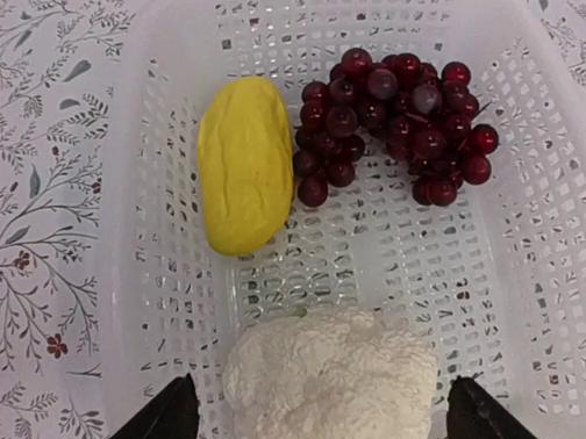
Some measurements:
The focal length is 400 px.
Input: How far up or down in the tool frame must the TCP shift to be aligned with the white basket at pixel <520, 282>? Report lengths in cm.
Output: down by 7.1
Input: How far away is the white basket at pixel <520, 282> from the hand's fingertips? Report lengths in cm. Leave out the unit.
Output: 20.5
